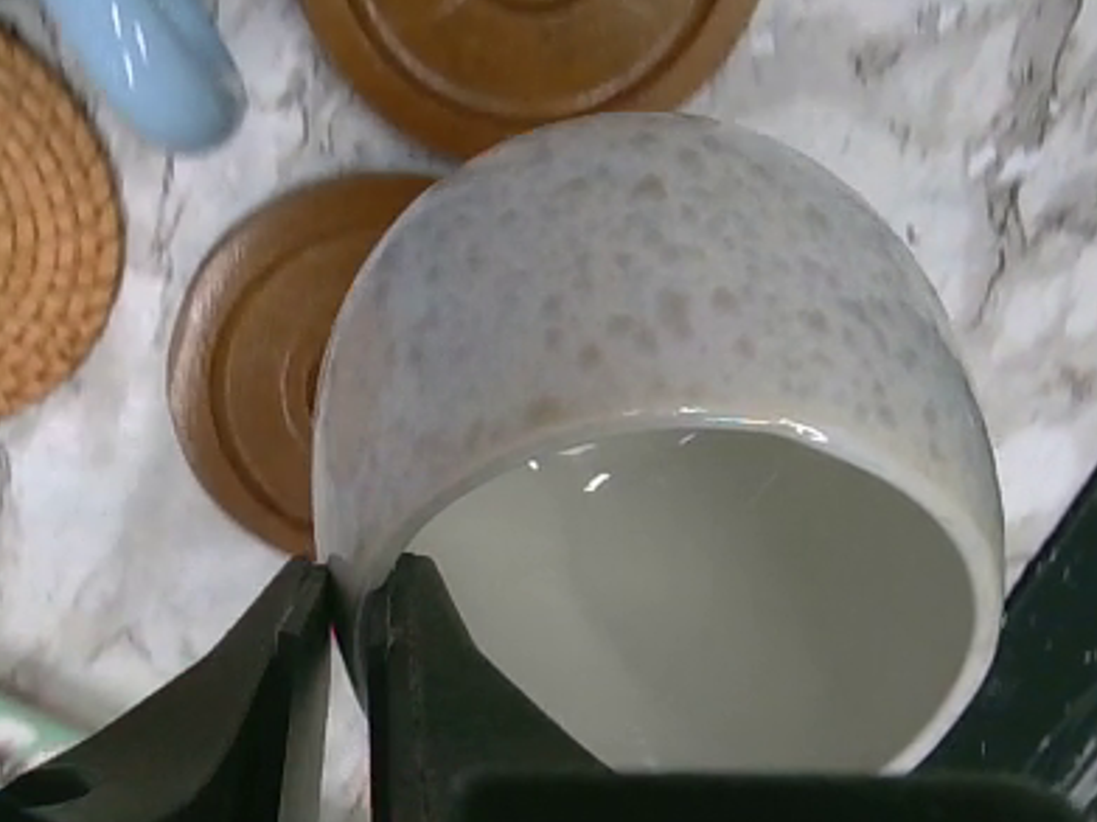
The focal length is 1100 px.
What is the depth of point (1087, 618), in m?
0.343
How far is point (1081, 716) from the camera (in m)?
0.358
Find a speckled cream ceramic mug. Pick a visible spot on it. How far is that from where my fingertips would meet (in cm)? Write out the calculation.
Where the fingertips would meet: at (355, 578), depth ≈ 14.9 cm
Speckled cream ceramic mug: at (643, 377), depth ≈ 11.5 cm
Forward = object depth - fingertip depth = 11.5 - 14.9 = -3.4 cm
Right of the fingertips ≈ 3.2 cm
Down from the fingertips ≈ -2.5 cm
Total distance = sqrt(forward^2 + right^2 + down^2) = sqrt((-3.4)^2 + 3.2^2 + (-2.5)^2) = 5.3 cm
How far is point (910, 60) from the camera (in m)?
0.267
